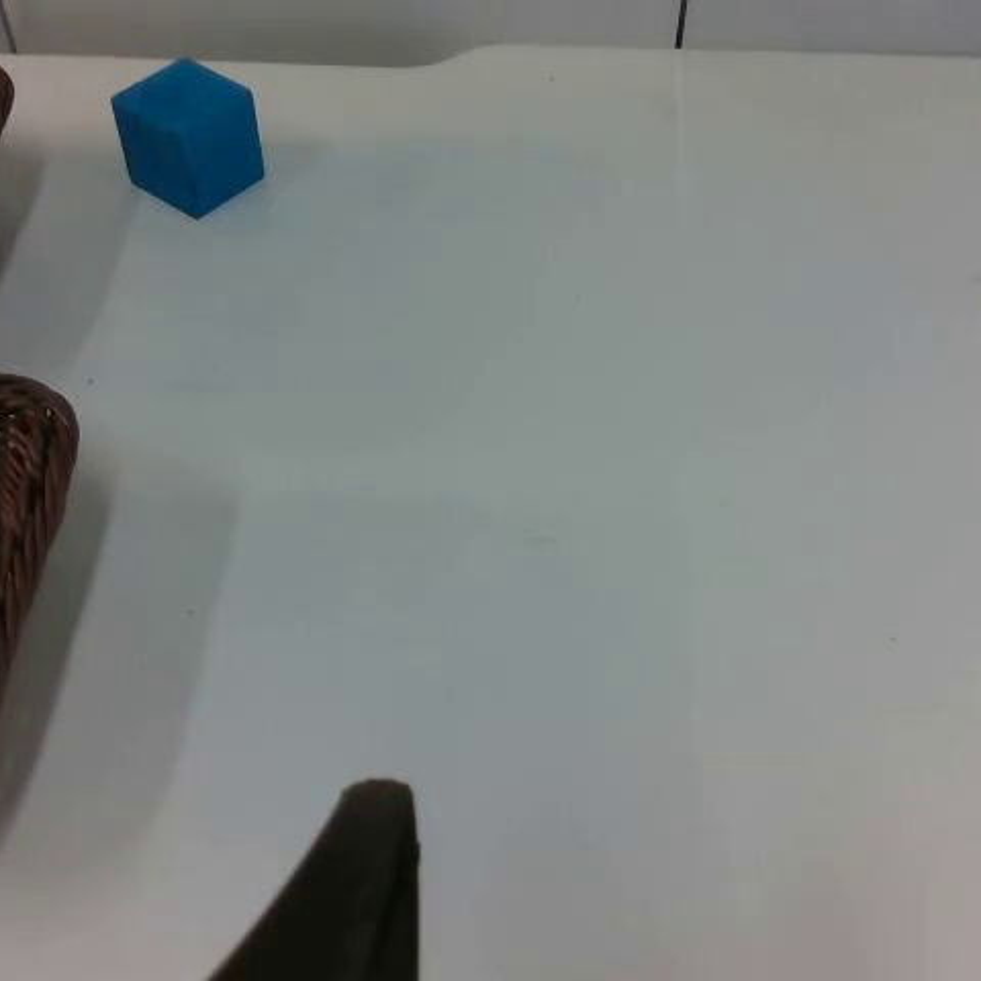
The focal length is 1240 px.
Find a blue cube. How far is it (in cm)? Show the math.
Pixel: (187, 135)
Opposite edges: (129, 171), (254, 103)
Size in the image = sqrt((254 - 129)**2 + (171 - 103)**2) = 142 px
Actual size ~ 7.3 cm
Distance from the camera = focal length * actual size / size in the image = 1240 * 7.3 / 142 = 63.7 cm
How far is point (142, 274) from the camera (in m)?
0.599
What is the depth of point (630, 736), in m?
0.437
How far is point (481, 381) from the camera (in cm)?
55.3
